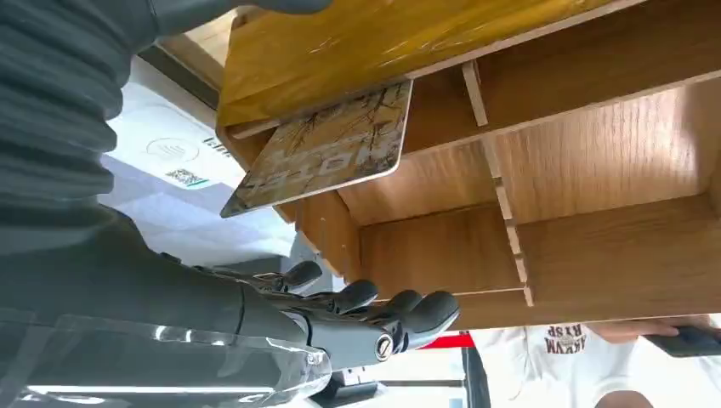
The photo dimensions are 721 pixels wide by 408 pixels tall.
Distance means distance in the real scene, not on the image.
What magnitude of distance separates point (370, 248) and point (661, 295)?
159 mm

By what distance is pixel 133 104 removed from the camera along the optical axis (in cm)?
19.0

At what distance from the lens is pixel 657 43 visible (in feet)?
0.381

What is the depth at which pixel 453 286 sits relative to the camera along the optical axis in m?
0.211

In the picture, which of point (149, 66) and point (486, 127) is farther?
point (149, 66)

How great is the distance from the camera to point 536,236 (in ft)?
0.734

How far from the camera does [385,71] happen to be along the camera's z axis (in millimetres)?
124

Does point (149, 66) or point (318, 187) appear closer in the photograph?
point (318, 187)

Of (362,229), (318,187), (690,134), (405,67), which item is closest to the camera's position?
(318,187)

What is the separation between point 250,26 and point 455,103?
98 millimetres

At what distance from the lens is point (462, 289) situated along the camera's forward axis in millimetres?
208

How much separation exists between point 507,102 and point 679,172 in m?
0.127

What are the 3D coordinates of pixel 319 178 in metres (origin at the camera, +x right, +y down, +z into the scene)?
(-0.011, -0.007, 0.096)

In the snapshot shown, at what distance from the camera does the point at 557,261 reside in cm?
21.3

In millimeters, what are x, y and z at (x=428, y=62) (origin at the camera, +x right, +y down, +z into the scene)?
(21, -46, 118)

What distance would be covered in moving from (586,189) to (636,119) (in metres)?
0.046

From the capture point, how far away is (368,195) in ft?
0.757

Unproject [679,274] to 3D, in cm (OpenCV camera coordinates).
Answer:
(16.3, 3.5, 18.6)

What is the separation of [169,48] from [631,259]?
271 millimetres

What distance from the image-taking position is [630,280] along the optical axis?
194mm

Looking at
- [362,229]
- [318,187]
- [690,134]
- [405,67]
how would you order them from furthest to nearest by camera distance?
[362,229] → [690,134] → [405,67] → [318,187]

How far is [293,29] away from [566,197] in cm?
17.2

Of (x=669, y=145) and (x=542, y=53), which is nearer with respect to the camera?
(x=542, y=53)
